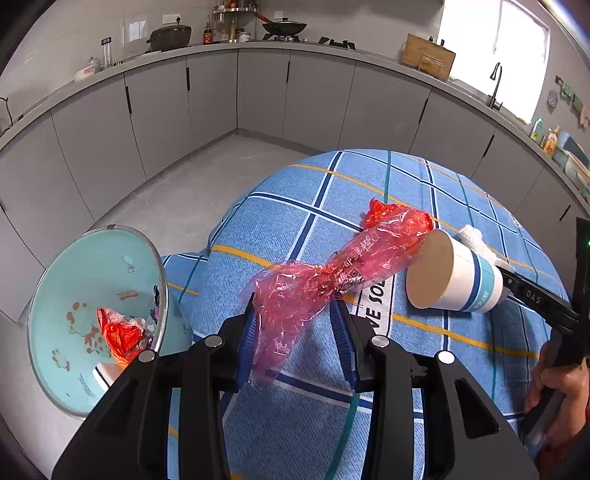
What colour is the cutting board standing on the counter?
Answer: The cutting board is brown.
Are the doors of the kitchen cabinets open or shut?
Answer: The cabinet doors are shut.
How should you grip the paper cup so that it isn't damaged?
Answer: Close your jaws gently around its sides, using only enough force to hold it without crushing it.
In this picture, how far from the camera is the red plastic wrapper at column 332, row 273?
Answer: around 0.118 meters
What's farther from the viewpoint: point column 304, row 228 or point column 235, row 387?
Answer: point column 304, row 228
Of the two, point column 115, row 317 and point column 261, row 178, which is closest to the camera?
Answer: point column 115, row 317
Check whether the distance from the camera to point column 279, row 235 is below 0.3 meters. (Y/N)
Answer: Y
